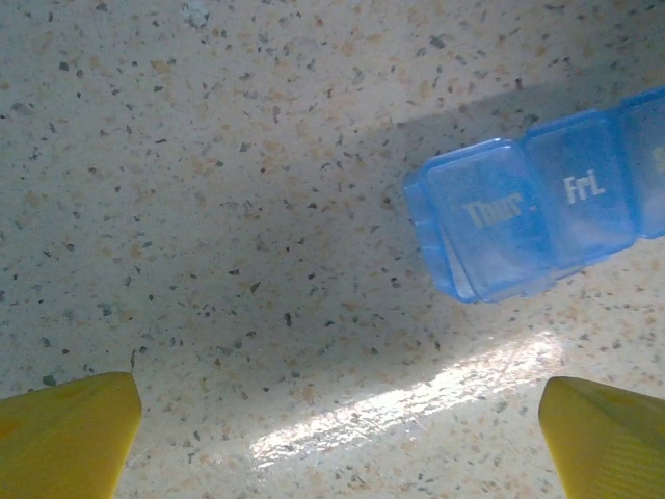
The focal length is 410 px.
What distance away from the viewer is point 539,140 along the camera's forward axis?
106 mm

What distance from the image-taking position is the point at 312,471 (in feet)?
0.426

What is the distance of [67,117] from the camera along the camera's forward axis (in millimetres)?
115

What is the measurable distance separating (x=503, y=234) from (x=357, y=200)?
43 mm

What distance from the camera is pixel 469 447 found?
0.134 meters

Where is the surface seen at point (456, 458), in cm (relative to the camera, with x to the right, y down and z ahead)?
(4.2, 7.0, 13.4)

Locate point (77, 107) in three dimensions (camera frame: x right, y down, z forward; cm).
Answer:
(-7.4, -4.1, 11.5)

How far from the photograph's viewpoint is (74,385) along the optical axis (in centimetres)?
8.1

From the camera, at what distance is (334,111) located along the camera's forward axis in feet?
0.402

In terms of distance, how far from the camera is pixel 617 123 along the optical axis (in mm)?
108

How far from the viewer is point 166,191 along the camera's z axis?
119mm

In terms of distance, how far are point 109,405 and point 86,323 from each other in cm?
4.6

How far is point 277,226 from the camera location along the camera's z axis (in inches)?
4.86

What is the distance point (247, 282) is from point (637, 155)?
0.115m

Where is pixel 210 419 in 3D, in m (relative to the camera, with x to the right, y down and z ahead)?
(-0.038, 0.053, 0.125)

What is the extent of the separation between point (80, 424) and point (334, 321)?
0.235 ft

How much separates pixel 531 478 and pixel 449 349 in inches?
2.18
